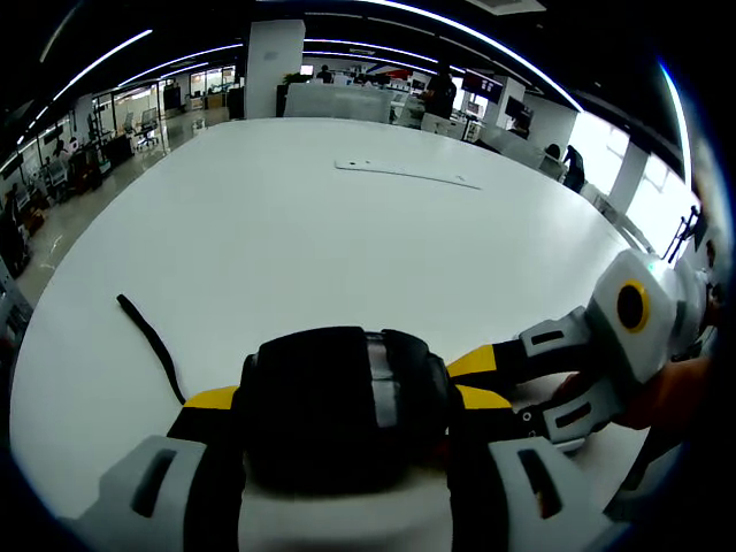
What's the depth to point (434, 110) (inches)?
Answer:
88 inches.
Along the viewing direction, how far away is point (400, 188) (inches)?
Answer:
14 inches.
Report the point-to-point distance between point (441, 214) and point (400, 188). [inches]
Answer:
3 inches.
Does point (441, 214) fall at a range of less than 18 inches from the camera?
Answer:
Yes.
